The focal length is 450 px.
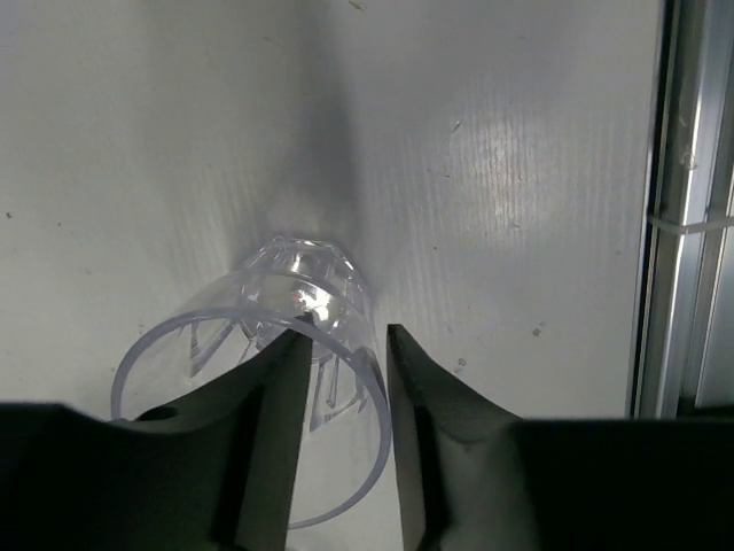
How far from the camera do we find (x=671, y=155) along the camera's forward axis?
7.19 inches

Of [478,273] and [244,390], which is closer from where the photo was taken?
[244,390]

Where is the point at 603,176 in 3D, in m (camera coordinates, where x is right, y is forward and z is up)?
(0.101, 0.188, 0.043)

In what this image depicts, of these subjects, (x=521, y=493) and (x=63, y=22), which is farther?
(x=63, y=22)

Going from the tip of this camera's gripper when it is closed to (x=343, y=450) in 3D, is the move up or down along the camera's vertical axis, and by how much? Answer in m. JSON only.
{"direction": "down", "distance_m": 0.080}

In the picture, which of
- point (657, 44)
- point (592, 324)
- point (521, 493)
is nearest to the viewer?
point (521, 493)

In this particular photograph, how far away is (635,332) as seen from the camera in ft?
0.71

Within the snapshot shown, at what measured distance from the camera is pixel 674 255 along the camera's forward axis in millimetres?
197

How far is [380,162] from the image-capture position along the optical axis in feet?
0.62

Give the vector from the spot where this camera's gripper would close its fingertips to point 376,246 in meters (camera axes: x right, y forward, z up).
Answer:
(0.011, 0.054, 0.032)

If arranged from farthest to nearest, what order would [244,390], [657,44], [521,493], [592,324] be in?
[592,324] > [657,44] > [244,390] > [521,493]

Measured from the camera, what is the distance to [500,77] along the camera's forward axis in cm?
17.5

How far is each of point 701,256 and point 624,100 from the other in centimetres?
7.9

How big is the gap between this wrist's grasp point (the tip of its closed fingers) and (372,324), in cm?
7.0

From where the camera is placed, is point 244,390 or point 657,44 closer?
point 244,390

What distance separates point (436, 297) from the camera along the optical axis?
0.699ft

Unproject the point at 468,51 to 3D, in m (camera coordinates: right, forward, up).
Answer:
(0.040, 0.171, 0.087)

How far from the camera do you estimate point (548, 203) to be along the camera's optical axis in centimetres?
19.3

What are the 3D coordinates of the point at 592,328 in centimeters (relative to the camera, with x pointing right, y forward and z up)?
(11.0, 21.7, -2.5)

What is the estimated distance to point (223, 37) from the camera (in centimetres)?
17.2

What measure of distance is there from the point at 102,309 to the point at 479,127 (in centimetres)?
19.8

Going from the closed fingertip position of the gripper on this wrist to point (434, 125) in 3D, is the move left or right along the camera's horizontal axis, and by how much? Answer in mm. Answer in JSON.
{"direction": "right", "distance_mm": 34}

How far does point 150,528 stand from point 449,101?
0.17 metres

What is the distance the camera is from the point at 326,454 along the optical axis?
10.01 inches

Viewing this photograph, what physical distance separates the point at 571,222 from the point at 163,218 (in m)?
0.18

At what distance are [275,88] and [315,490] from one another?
0.22 meters

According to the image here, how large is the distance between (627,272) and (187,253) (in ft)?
0.67
